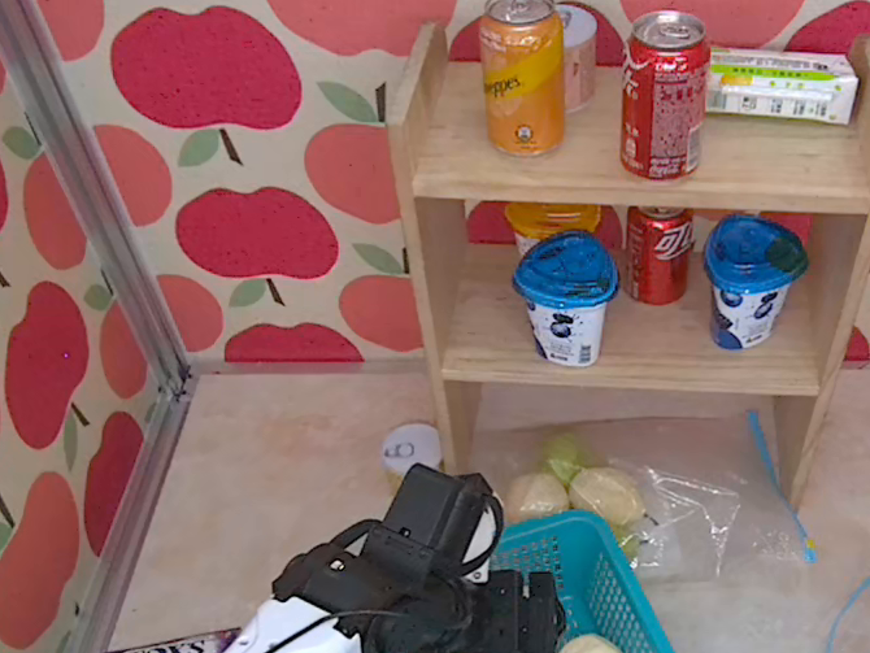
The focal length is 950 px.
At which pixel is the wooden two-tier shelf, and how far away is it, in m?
(662, 352), 0.955 m
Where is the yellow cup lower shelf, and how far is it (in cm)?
(529, 223), 93.2 cm
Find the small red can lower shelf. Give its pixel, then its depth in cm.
(656, 243), 92.1 cm
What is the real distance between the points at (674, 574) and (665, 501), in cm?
8.1
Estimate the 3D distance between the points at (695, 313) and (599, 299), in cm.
16.9
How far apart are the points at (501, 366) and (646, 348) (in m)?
0.146
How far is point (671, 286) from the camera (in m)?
0.979
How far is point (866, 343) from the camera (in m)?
1.255
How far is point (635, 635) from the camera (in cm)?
90.2
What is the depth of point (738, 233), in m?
0.906
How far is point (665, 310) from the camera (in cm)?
99.0
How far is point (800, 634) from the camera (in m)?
0.998
